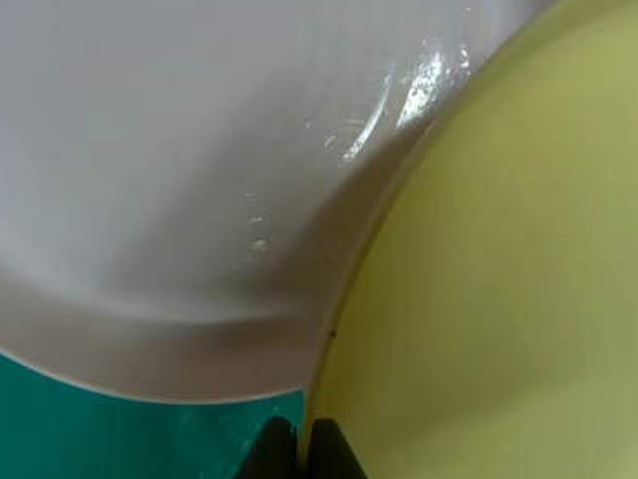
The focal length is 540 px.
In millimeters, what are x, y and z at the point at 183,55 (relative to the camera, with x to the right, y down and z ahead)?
(-36, -49, 143)

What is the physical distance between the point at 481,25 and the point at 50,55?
114mm

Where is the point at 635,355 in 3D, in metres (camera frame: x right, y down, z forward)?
(0.072, 0.026, 0.123)

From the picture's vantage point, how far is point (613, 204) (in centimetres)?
11.2

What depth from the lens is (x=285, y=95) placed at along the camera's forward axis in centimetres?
14.3

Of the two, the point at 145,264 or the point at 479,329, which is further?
the point at 145,264

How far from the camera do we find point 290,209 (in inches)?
5.70

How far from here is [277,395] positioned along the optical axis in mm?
134

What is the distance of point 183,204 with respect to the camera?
0.145m

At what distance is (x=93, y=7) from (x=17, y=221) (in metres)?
0.061

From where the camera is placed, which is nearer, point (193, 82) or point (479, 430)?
point (479, 430)

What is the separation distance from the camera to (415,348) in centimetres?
10.5

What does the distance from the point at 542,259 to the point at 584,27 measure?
4.4 cm

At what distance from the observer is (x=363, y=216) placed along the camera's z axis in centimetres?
14.4

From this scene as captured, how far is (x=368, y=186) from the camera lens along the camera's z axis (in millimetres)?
144

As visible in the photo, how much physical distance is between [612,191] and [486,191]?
0.094 feet

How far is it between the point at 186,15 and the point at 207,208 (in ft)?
0.167

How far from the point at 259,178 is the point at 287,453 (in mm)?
83

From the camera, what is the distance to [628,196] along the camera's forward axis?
0.369 ft

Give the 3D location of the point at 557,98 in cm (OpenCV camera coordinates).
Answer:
(4.5, -2.7, 10.3)

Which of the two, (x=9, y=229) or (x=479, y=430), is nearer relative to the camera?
(x=479, y=430)
